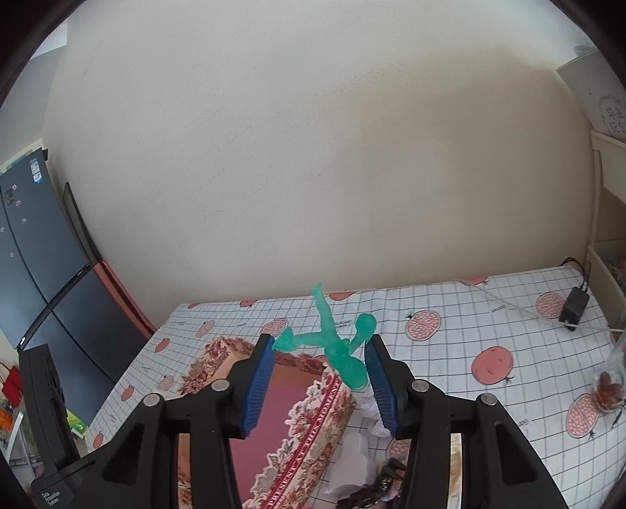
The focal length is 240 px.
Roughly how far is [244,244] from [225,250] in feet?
0.281

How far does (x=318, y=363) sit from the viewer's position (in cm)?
27.3

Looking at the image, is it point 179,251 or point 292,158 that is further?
point 179,251

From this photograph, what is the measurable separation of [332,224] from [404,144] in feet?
0.761

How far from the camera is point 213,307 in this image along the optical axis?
0.723 meters

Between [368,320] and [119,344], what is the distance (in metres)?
1.729

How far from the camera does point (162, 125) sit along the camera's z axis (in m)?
0.477

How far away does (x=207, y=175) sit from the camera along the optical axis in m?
0.542

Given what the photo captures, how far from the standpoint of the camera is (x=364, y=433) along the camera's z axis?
0.889ft

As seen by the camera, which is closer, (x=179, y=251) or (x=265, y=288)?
(x=265, y=288)

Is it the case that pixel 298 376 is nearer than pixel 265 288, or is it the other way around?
pixel 298 376

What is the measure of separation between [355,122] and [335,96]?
0.208 feet

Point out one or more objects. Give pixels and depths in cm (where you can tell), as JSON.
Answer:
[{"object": "cable", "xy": [573, 304]}, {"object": "floral box", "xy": [313, 423], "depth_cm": 22.8}, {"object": "glass jar", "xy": [610, 388]}]

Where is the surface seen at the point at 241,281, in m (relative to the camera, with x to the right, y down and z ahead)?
(-0.240, 0.017, 0.742)

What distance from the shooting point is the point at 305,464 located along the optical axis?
0.205 metres

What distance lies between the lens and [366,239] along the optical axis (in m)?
0.513

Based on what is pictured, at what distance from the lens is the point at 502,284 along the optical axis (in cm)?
36.2

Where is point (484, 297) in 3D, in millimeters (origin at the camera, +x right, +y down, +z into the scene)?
(307, 39, 363)
